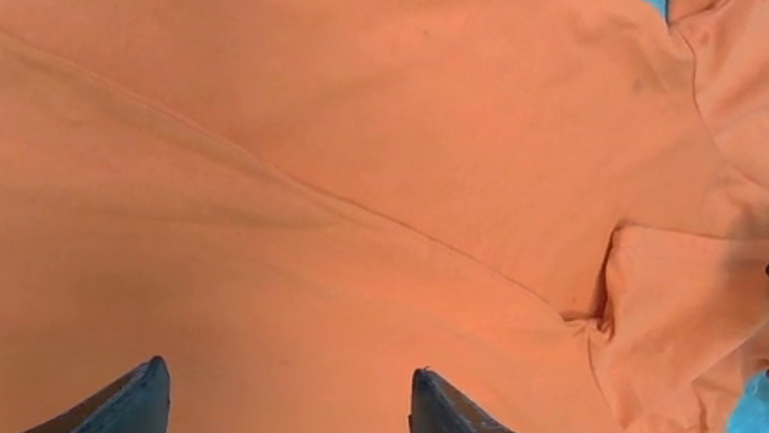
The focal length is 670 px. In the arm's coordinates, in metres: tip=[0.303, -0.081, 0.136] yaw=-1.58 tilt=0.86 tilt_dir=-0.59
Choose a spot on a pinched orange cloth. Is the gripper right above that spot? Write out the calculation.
Pinched orange cloth: at (304, 143)
Where the gripper would land: (123, 292)
Error right in the image: about 0.076 m
Error up in the image: about 0.056 m
Image right, in the arm's axes = (cos(yaw), sin(yaw)) = (cos(-1.58), sin(-1.58)) = (-0.009, -1.000)
Image up, in the arm's axes = (-sin(yaw), cos(yaw)) = (1.000, -0.009)
Move = error right * image right + error up * image up = 0.076 * (-0.009, -1.000) + 0.056 * (1.000, -0.009) = (0.055, -0.077) m
Target = tip + move = (0.303, -0.081) + (0.055, -0.077) = (0.358, -0.158) m
Distance to move = sqrt(0.055^2 + (-0.077)^2) = 0.095 m
Lined up (within 0.02 m)? 0.095 >= 0.02, so no
